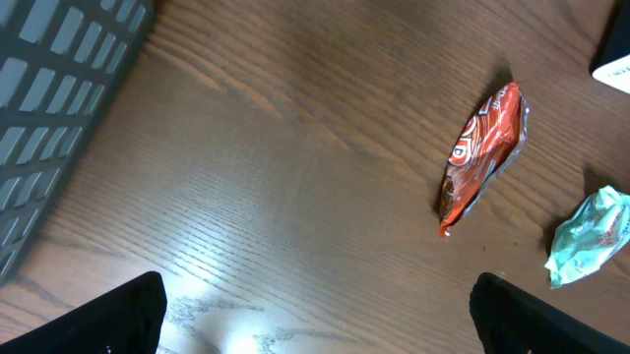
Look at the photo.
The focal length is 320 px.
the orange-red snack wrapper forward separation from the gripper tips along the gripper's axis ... 228 millimeters
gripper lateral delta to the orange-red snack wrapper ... Right 172 millimeters
